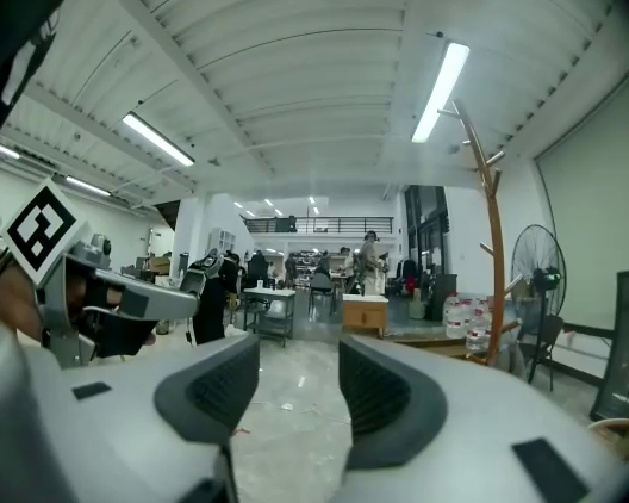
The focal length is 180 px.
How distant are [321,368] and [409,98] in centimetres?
313.0

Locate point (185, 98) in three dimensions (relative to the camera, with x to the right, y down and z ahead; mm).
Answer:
(-1417, -1741, 1316)

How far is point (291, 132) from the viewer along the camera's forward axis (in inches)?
83.83

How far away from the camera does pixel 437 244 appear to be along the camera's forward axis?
491.1cm

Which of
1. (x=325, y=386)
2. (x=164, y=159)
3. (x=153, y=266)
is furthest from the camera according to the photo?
(x=153, y=266)

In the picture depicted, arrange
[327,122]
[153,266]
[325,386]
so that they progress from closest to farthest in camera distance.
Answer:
[325,386] < [327,122] < [153,266]

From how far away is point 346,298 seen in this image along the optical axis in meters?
2.427

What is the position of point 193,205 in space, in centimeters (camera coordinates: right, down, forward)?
(-281.1, -107.3, 355.1)

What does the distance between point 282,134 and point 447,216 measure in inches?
189.06

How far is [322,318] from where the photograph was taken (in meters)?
3.046

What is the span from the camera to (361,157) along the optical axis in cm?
265.8

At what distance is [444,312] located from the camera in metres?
2.567

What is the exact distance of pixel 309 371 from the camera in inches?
69.72

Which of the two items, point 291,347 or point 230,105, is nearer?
point 230,105

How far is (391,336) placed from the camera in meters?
2.481

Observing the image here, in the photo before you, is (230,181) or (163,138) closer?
(163,138)

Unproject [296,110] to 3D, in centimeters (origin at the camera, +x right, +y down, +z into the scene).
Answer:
(-18.2, -164.5, 174.4)

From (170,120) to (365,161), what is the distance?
9.740ft

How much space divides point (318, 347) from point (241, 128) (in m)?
3.245

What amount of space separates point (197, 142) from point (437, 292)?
184.33 inches

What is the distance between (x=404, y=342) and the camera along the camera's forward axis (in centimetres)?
222.8

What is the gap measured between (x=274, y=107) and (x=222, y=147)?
3.773 ft
